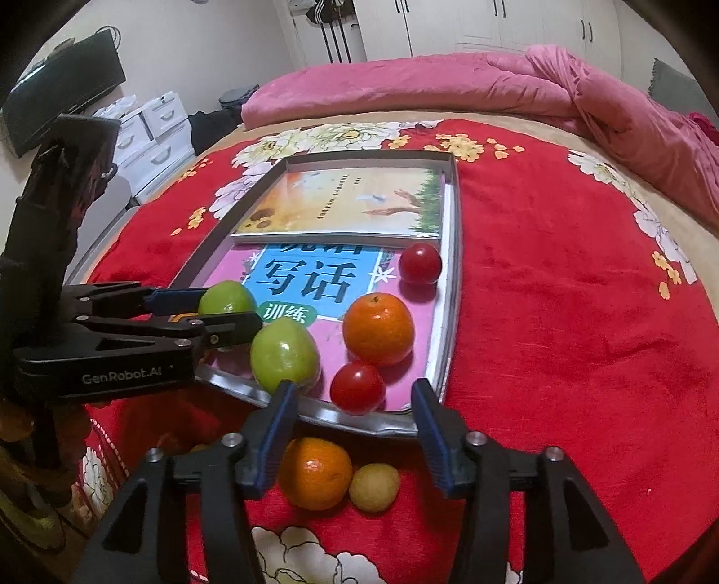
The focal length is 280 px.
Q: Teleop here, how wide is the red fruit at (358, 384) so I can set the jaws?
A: approximately 0.027 meters
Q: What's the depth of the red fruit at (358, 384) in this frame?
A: approximately 0.131 meters
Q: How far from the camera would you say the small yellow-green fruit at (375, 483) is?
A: approximately 0.113 meters
